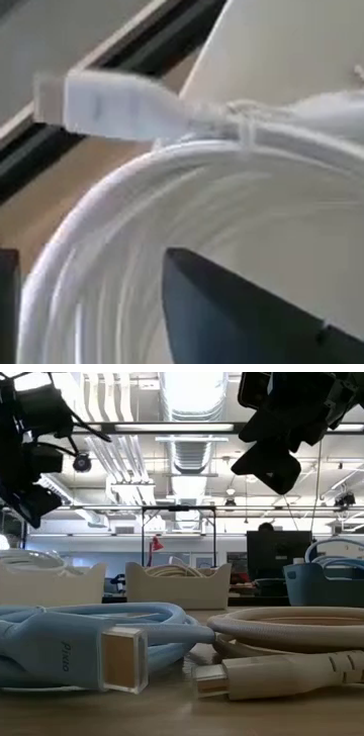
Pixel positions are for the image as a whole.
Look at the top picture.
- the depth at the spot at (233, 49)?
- Its depth is about 23.8 centimeters.
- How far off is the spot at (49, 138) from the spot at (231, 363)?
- I get 26.8 centimeters.
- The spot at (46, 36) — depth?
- Close to 140.5 centimeters.
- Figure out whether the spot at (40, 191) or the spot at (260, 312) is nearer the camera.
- It looks like the spot at (260, 312) is nearer.
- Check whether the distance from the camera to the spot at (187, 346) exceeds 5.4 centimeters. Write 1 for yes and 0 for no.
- 1
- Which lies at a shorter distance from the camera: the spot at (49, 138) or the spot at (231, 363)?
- Pretty sure it's the spot at (231, 363).
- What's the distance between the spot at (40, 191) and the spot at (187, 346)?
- approx 25.2 centimeters
